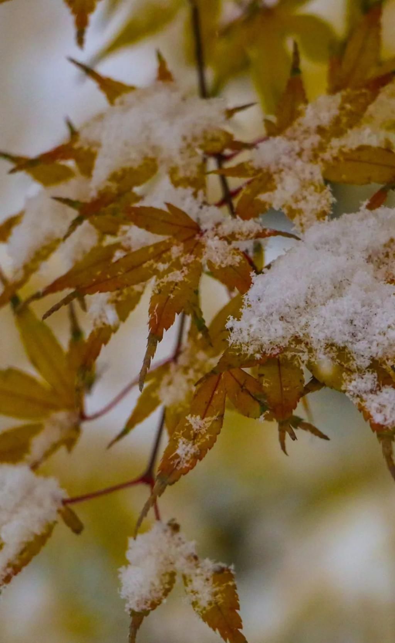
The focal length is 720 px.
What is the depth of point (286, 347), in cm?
12.5
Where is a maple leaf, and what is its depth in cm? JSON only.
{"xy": [167, 265], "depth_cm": 13.9}
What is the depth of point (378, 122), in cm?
15.6
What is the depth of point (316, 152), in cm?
15.0
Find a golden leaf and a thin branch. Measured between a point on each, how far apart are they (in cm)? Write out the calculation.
Golden leaf: pixel (46, 354), depth ≈ 18.2 cm
Thin branch: pixel (119, 396), depth ≈ 18.8 cm
Offset in the image plane ≈ 2.1 cm
Depth offset = 18.8 − 18.2 = 0.6 cm
Distance = √(offset in the image plane² + depth offset²) = √(2.1² + 0.6²) = 2.2 cm
